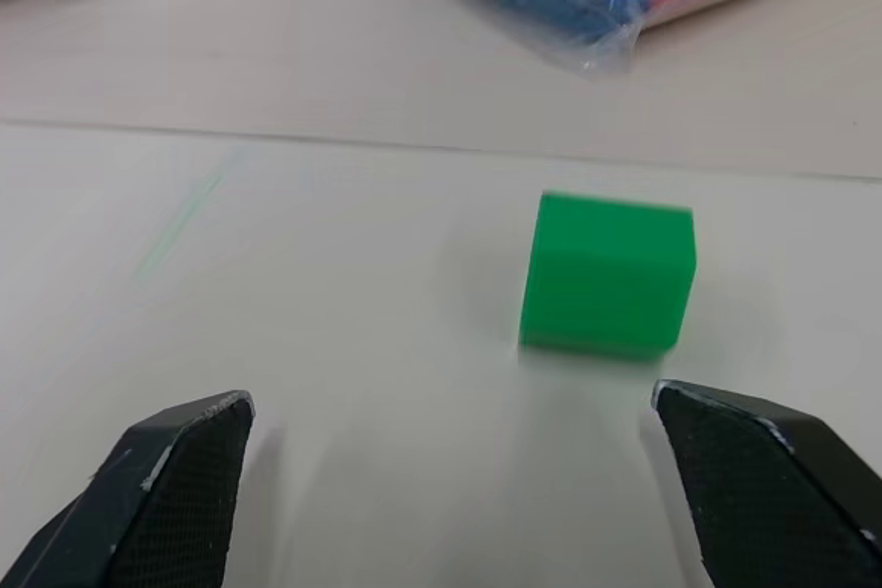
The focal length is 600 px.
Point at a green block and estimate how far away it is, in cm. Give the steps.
Position in the image: (611, 270)
Edges: (529, 267), (691, 287)
Span in pixels = sqrt((691 - 529)^2 + (287 - 267)^2) = 163 px
True span: about 3.0 cm
Distance from the camera = focal length * true span / span in pixels = 600 * 3.0 / 163 = 11.0 cm
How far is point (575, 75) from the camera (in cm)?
21.1
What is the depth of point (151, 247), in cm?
16.5
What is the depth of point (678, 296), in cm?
11.2
